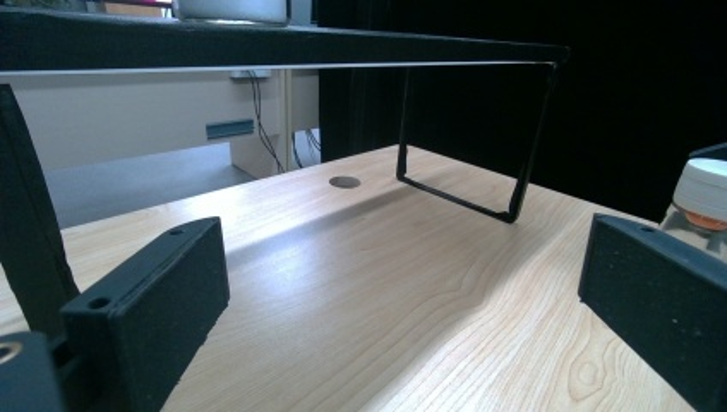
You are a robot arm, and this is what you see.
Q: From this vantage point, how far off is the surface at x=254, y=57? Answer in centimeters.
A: Approximately 19 centimeters
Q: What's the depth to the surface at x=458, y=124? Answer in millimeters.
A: Approximately 1368 millimeters
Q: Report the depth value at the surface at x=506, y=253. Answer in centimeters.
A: Approximately 52 centimeters
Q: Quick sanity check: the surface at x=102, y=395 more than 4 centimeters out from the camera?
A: Yes
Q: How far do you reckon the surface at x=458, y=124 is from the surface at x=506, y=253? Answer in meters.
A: Approximately 0.94 meters
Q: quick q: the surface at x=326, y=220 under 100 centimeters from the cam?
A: Yes
